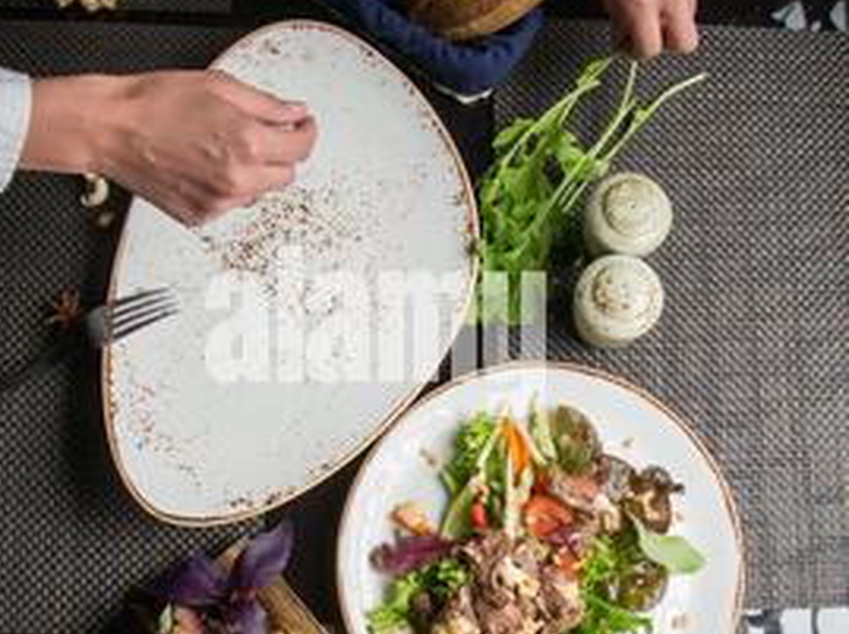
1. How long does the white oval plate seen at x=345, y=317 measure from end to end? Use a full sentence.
In the real world, the longest dimension of the white oval plate seen at x=345, y=317 is about 0.34m.
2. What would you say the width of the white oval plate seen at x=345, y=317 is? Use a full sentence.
The width of the white oval plate seen at x=345, y=317 is 0.23m.
